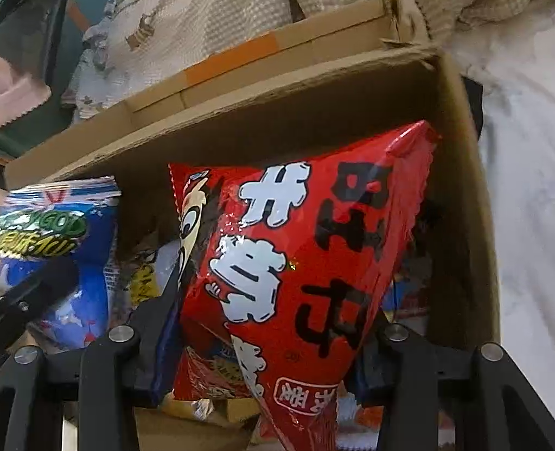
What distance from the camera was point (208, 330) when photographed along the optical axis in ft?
0.285

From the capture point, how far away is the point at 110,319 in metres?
0.152

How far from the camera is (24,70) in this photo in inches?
15.32

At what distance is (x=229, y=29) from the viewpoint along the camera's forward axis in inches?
13.88

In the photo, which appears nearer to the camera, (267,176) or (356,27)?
(267,176)

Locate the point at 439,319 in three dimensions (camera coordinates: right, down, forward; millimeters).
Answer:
(91, 55, 168)

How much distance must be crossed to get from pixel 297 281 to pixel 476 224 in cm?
7.0

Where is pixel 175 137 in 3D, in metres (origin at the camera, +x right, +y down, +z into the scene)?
(-0.043, -0.037, 0.134)

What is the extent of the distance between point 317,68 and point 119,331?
0.103 metres

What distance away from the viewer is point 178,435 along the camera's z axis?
0.191 meters

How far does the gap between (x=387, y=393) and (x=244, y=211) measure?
57 millimetres

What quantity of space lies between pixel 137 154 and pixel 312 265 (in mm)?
114

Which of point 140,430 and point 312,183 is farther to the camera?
point 140,430

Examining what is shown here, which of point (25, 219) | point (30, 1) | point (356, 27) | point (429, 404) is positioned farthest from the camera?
point (30, 1)

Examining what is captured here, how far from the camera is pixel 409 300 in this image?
0.585ft

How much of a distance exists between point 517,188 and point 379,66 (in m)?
0.170

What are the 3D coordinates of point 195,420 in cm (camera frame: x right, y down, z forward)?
(-5.6, 14.4, 20.8)

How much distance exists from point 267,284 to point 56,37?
0.590 m

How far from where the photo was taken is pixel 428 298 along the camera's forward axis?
0.584ft

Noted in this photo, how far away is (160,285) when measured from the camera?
0.206 meters

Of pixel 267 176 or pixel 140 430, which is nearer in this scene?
pixel 267 176

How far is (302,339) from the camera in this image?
0.074 meters

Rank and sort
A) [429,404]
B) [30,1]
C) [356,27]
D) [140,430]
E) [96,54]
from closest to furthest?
[429,404], [140,430], [356,27], [30,1], [96,54]
